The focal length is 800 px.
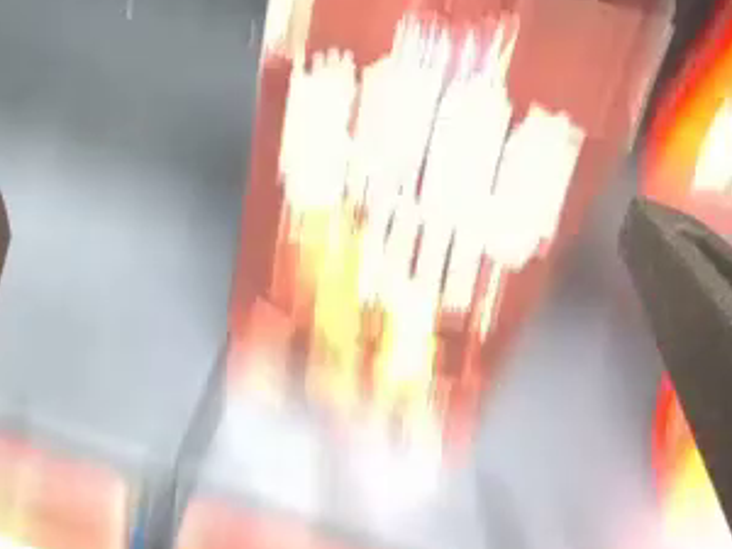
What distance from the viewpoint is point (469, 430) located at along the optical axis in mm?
298

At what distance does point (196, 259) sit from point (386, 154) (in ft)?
0.393

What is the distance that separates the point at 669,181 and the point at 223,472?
0.274 meters

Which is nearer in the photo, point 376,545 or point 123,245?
point 376,545

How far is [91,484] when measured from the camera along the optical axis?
0.250 meters

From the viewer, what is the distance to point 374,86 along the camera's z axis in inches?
8.63

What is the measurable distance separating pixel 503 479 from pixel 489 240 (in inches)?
3.74

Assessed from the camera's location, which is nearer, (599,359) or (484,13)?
(484,13)

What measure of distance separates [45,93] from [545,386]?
25.9cm

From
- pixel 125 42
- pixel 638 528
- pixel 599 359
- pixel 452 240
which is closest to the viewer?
pixel 452 240

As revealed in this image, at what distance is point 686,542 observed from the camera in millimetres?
290

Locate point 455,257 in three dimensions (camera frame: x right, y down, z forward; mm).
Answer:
(26, -5, 247)

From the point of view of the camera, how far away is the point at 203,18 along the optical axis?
43.0 centimetres

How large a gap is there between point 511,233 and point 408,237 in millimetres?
30

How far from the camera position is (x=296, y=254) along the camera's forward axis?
0.258m

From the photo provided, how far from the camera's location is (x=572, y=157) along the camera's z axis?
22.3 centimetres

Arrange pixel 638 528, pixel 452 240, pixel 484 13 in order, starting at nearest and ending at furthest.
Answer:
1. pixel 484 13
2. pixel 452 240
3. pixel 638 528

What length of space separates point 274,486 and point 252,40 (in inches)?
10.15

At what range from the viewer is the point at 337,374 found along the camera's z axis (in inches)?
11.58

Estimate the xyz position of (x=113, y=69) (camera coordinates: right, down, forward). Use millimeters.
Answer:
(-127, -103, 384)

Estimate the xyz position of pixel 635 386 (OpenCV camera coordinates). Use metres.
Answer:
(0.103, 0.043, 0.330)

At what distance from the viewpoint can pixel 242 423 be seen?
27.7 centimetres

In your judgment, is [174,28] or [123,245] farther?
[174,28]
